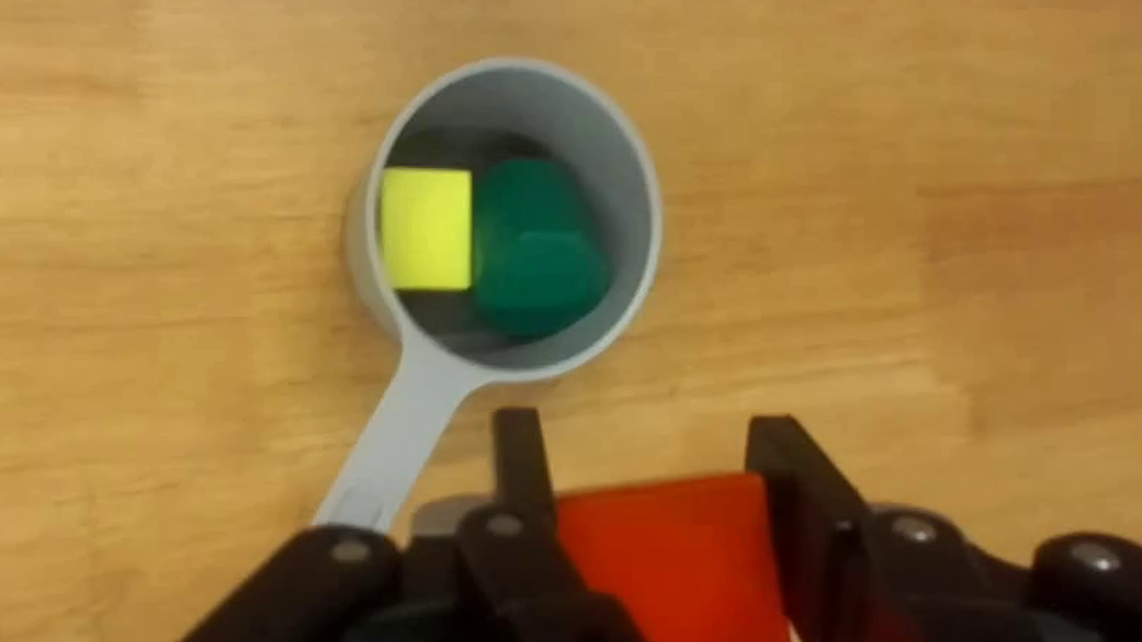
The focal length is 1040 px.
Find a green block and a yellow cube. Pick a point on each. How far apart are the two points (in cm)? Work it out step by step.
Green block: pixel (537, 247), depth ≈ 28.9 cm
Yellow cube: pixel (424, 202), depth ≈ 29.3 cm
Difference across the image ≈ 3.4 cm
Depth difference = 29.3 - 28.9 = 0.4 cm
Total distance = sqrt(difference across the image^2 + depth difference^2) = sqrt(3.4^2 + 0.4^2) = 3.4 cm
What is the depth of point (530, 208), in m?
0.295
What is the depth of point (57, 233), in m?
0.299
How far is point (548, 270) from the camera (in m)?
0.293
